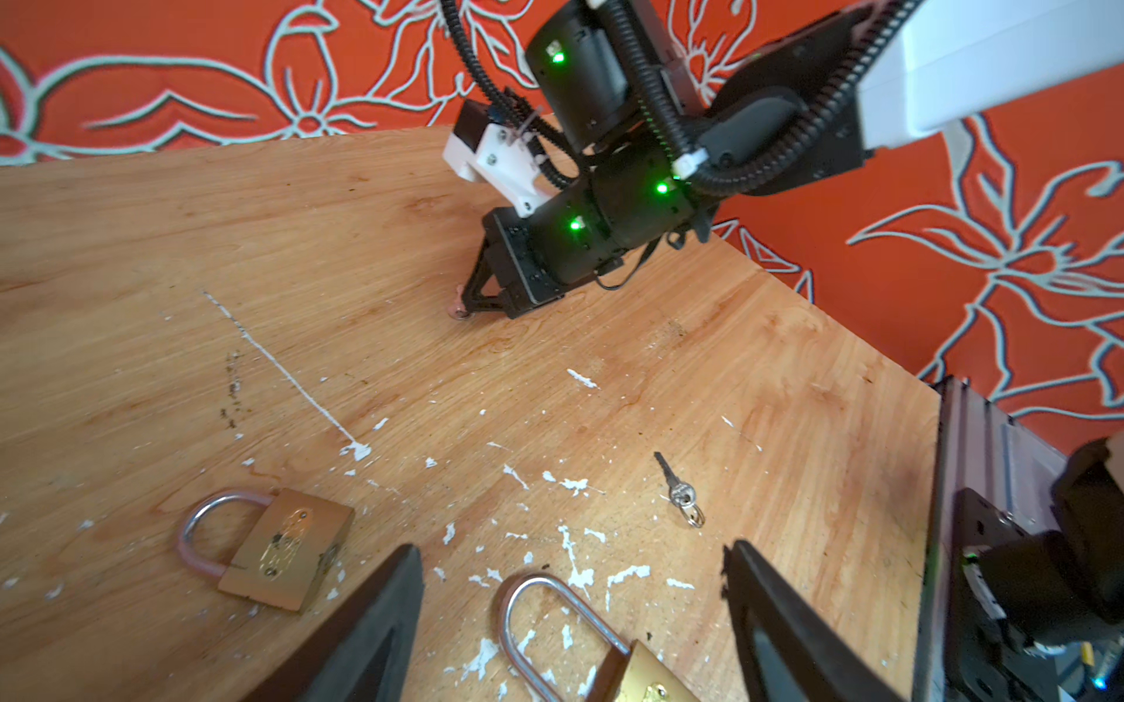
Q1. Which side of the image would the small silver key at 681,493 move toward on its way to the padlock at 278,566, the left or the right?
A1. left

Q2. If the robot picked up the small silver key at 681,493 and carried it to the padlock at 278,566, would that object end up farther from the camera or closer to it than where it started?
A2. closer

